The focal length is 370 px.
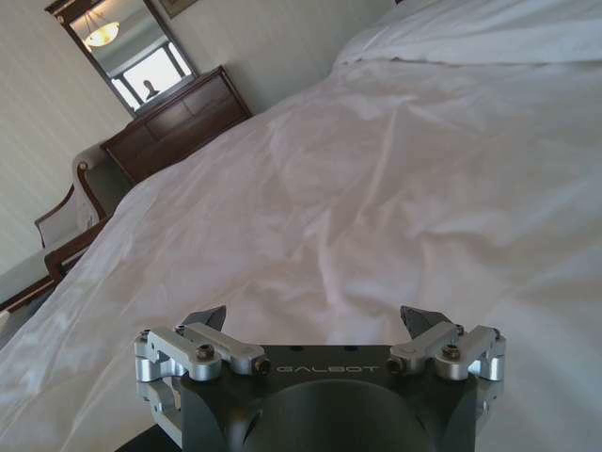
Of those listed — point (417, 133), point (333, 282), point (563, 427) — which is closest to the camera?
point (563, 427)

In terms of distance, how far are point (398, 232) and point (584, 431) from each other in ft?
0.67

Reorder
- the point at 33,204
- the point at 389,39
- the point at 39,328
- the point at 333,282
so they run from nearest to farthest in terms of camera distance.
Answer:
the point at 333,282 → the point at 39,328 → the point at 389,39 → the point at 33,204

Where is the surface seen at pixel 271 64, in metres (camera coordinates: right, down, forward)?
(-0.226, -1.460, 3.257)

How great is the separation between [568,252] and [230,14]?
135.08 inches

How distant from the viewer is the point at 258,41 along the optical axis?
3170 mm

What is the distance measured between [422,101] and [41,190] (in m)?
3.85

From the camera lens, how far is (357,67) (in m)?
1.12

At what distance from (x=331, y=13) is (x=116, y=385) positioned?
345.7 cm

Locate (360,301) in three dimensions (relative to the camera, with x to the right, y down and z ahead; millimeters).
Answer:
(54, 61, 313)

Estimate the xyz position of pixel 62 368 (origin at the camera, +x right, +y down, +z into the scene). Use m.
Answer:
(-0.310, 0.185, 0.485)

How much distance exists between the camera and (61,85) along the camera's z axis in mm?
3109

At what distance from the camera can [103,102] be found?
3202 mm

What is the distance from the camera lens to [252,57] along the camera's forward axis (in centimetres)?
321.4

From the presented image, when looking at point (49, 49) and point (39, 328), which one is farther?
point (49, 49)

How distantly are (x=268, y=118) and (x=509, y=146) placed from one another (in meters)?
0.99

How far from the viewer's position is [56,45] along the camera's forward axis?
298.7cm

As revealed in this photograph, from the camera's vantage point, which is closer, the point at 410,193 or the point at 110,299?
the point at 410,193

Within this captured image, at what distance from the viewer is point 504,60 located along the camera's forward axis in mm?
546

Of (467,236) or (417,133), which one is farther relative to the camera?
(417,133)

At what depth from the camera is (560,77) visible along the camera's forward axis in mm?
437

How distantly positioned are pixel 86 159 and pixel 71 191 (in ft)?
3.03

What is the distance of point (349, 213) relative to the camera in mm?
444
